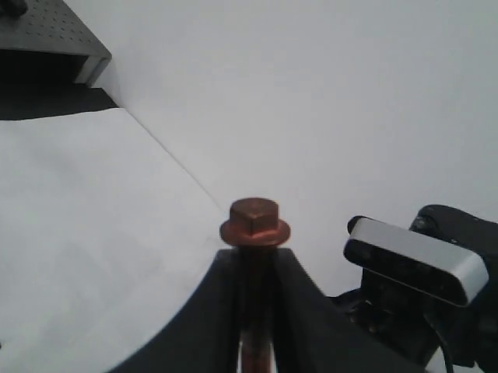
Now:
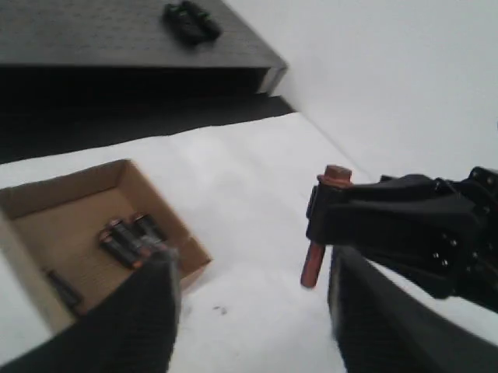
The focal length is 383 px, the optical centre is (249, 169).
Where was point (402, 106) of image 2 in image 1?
[222, 110]
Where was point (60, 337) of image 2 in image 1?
on the gripper
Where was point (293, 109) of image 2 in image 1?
[116, 104]
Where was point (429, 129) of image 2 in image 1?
[245, 133]
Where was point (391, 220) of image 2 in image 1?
moved
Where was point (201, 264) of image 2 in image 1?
out of view
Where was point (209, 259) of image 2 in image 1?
out of view
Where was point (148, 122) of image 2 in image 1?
out of view
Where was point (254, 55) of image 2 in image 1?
[68, 40]
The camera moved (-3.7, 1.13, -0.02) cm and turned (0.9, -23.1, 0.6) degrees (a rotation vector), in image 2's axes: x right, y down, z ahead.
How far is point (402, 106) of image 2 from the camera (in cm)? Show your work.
Match in image 1: (222, 110)
Lens distortion: small
Without the rotation = (222, 110) rotated by (-0.9, 23.1, -0.6) degrees = (381, 113)
Shift in x = 381 - 402 = -21 px
Pixels from centre = 381 - 249 = 132 px
Depth = (focal length × move right - pixels from centre × move ahead) / shift = (383 × (-3.7) - 132 × (-0.02)) / (-21) = (-1417.1 - (-2.64)) / (-21) = -1414.46 / (-21) = 67.4 cm
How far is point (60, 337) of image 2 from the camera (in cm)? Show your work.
Match in image 1: it moves with the camera, so can't triangulate
Depth ≈ 7.2 cm
